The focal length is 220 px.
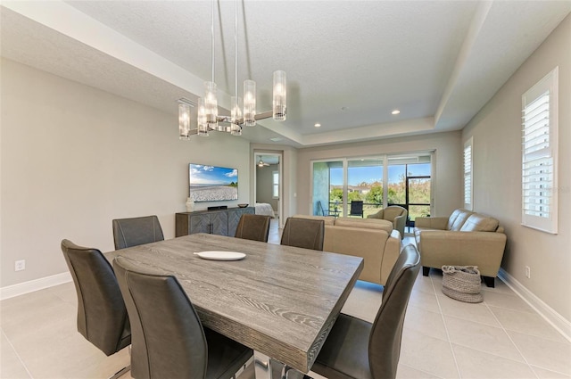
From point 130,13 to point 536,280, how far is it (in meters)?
4.75

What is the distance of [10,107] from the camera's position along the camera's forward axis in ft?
8.10

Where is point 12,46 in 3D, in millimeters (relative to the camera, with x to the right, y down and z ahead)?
(-2724, -1422, 2205)

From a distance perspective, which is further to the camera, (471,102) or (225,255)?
(471,102)

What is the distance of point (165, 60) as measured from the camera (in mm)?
2805

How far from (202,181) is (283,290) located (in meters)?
3.96

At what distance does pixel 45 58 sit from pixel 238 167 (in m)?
3.65

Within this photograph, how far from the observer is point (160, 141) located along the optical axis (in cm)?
391

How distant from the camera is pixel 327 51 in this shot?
2.60 metres

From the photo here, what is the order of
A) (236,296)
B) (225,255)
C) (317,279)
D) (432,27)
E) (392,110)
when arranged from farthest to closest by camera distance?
(392,110) → (432,27) → (225,255) → (317,279) → (236,296)

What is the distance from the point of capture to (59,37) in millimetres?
2053

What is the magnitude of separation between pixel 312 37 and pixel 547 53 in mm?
2206

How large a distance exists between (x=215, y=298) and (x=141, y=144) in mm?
3537

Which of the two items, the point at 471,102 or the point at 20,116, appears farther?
the point at 471,102

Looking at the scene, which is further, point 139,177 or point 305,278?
point 139,177

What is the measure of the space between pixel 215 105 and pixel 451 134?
545 centimetres

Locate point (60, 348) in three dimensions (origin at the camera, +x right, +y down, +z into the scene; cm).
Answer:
(-174, 123, 171)

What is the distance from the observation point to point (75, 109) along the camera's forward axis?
116 inches

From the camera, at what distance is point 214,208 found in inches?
190

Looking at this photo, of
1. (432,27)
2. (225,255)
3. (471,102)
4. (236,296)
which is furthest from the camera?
(471,102)

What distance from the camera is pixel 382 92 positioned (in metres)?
3.69

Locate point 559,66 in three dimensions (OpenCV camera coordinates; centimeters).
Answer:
(237, -106, 191)

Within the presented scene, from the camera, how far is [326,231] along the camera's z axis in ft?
9.47
